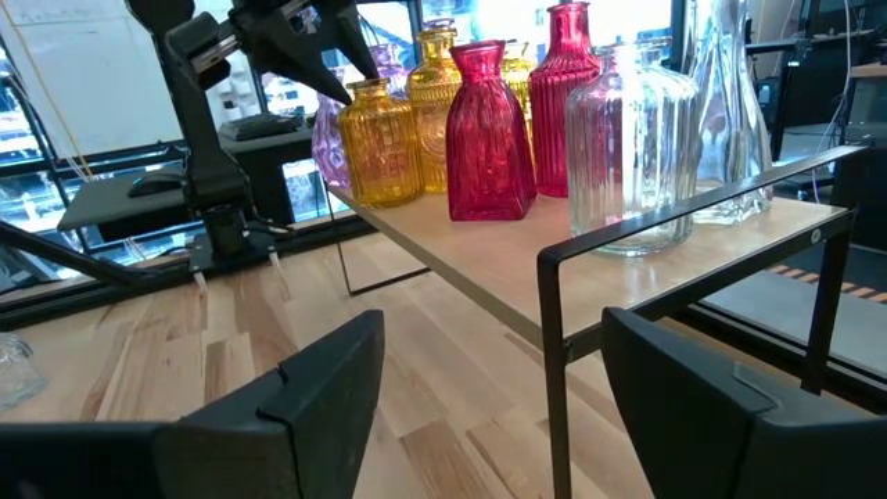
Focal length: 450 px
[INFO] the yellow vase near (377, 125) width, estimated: 57 millimetres
